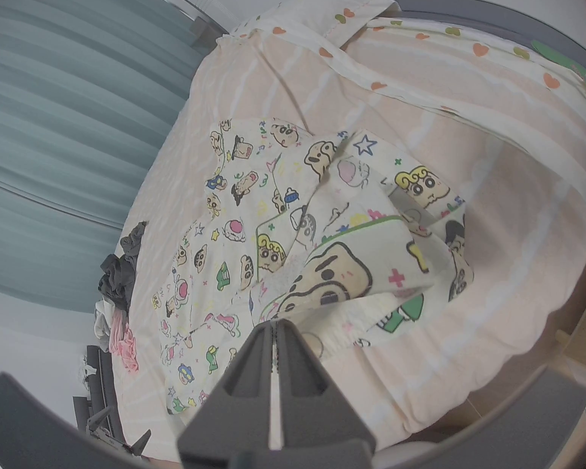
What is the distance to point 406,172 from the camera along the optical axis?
171 mm

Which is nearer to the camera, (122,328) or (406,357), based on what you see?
(406,357)

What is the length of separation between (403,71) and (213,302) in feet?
1.488

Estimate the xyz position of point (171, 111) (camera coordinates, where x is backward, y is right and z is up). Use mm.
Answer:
(-1079, -856, 883)

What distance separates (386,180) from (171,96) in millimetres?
1541

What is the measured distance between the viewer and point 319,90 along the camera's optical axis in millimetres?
238

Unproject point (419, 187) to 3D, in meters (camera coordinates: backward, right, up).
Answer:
(-0.165, 0.119, 0.042)

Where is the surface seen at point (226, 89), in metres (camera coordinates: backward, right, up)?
(-0.307, -0.124, 0.283)

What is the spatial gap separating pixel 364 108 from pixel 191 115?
603 millimetres

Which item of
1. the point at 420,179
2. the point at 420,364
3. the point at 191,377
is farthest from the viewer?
the point at 191,377

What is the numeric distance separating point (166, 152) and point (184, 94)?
688mm

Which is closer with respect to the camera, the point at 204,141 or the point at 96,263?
the point at 204,141

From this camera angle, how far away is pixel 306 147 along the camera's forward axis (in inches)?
8.54

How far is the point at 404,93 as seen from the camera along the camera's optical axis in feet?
0.614

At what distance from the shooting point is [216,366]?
0.246m

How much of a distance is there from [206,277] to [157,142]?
4.613 ft

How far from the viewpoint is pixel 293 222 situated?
23.0cm

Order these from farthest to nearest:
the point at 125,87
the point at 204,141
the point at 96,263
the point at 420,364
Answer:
the point at 96,263
the point at 125,87
the point at 204,141
the point at 420,364

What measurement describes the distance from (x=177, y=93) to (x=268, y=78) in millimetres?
1353

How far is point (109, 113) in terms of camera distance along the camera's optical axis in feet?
2.674

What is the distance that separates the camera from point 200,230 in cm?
36.6

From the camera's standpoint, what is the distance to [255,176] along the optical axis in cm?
29.8

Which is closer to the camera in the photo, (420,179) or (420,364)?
(420,364)
